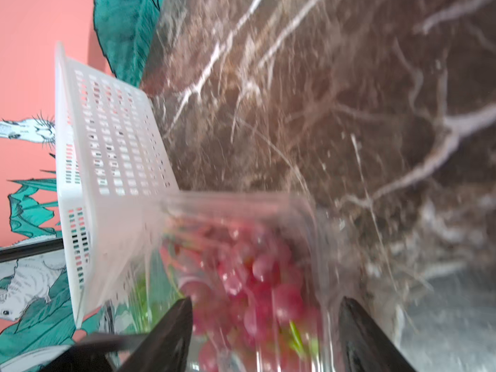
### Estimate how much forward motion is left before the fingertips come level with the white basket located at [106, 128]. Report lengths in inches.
7.7 in

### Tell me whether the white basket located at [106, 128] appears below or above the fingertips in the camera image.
above

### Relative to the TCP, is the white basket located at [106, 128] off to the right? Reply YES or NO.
NO

